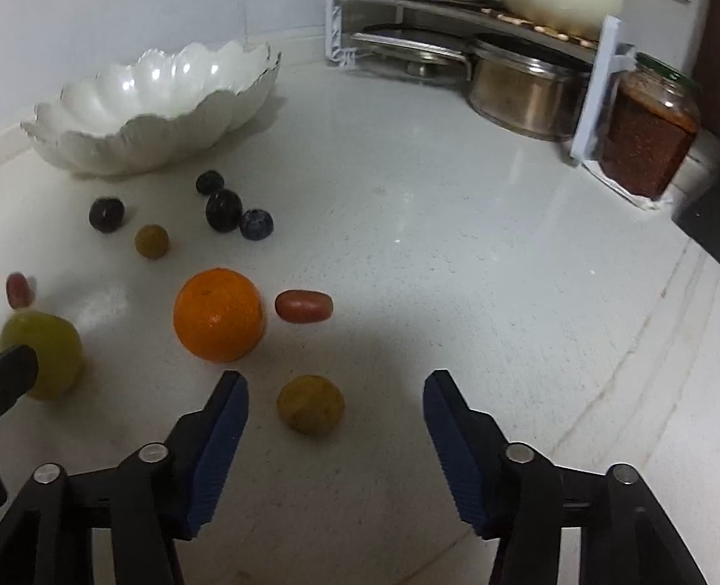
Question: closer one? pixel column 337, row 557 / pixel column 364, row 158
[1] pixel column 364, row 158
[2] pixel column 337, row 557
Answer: 2

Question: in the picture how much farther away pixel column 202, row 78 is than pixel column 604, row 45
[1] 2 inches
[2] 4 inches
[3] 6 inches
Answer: 3

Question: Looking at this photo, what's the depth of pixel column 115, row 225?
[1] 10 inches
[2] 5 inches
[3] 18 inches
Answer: 1

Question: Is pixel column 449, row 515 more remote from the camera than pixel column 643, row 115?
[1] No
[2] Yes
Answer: 1

